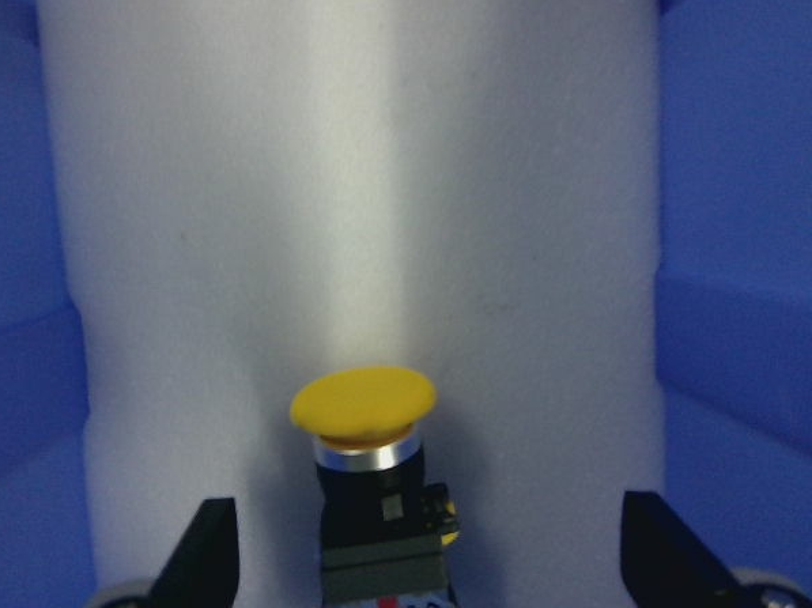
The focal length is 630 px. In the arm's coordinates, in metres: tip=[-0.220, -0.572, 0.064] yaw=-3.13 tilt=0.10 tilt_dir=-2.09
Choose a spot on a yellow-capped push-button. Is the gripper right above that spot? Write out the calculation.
Yellow-capped push-button: at (363, 407)
Going straight down, the gripper lands at: (425, 507)
Gap right in the picture: about -0.015 m
Gap up in the picture: about 0.025 m
Picture right, in the arm's axes = (cos(yaw), sin(yaw)) = (cos(-3.13), sin(-3.13)) = (-1.000, -0.012)
Picture up, in the arm's axes = (-sin(yaw), cos(yaw)) = (0.012, -1.000)
Move = gap right * picture right + gap up * picture up = -0.015 * (-1.000, -0.012) + 0.025 * (0.012, -1.000) = (0.015, -0.025) m
New position = tip + move = (-0.220, -0.572) + (0.015, -0.025) = (-0.205, -0.597) m
Distance to move = sqrt(0.015^2 + (-0.025)^2) = 0.029 m
Lined up (within 0.02 m)? 0.029 >= 0.02, so no
